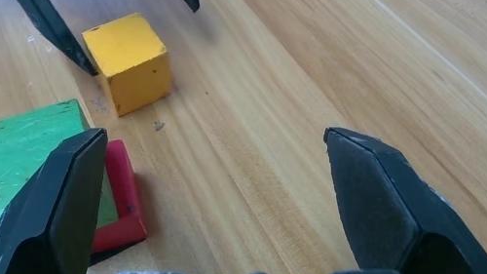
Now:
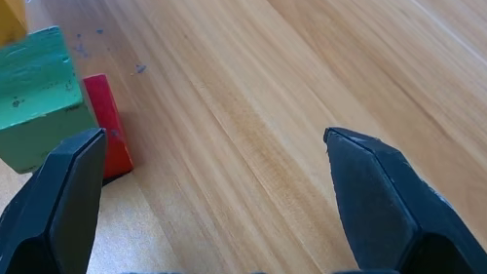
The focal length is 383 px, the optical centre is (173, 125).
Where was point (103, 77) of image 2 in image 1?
[120, 142]
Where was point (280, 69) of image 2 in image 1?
[306, 133]
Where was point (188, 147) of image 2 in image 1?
[206, 216]
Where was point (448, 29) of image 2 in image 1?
[486, 95]
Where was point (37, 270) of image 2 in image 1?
on the gripper
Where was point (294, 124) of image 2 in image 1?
[320, 194]
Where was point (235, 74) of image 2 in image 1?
[257, 136]
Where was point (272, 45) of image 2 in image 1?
[297, 106]
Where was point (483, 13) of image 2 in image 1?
out of view
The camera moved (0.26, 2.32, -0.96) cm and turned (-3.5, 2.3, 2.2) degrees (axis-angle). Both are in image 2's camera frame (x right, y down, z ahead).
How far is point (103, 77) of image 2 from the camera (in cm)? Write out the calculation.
In image 1: (120, 142)
Lens distortion: small
Without the rotation = (120, 142) rotated by (3.5, -2.3, -2.2) degrees = (105, 121)
Shift in y = 121 − 77 = 44 px
Pixels from centre = 121 − 125 = -4 px
Depth = (focal length × move down − pixels from centre × move ahead) / shift = (383 × 2.32 − (-4) × (-0.96)) / 44 = (888.56 − 3.84) / 44 = 884.72 / 44 = 20.1 cm
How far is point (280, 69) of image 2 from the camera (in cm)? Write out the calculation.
In image 1: (306, 133)
Lens distortion: small
Without the rotation = (306, 133) rotated by (3.5, -2.3, -2.2) degrees = (289, 105)
Shift in y = 105 − 69 = 36 px
Pixels from centre = 105 − 125 = -20 px
Depth = (focal length × move down − pixels from centre × move ahead) / shift = (383 × 2.32 − (-20) × (-0.96)) / 36 = (888.56 − 19.2) / 36 = 869.36 / 36 = 24.1 cm
